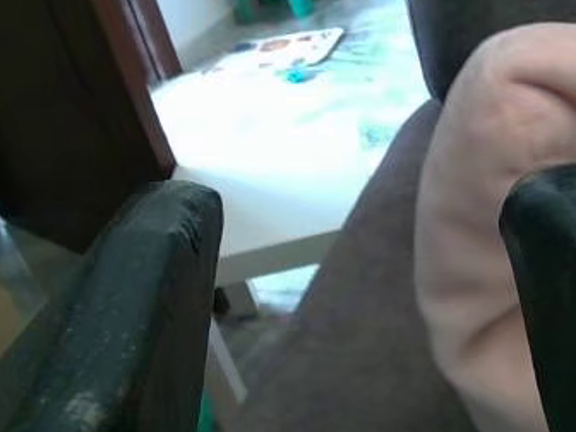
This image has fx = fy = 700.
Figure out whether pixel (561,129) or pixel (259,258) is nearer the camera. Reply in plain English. Pixel (561,129) is nearer the lens.
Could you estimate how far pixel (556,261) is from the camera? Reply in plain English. I'd say 3.3 inches.
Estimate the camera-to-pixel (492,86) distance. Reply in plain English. 6.5 inches or so.
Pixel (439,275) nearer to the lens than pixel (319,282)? yep
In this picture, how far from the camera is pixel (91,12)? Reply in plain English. I'd estimate 43.0 inches.
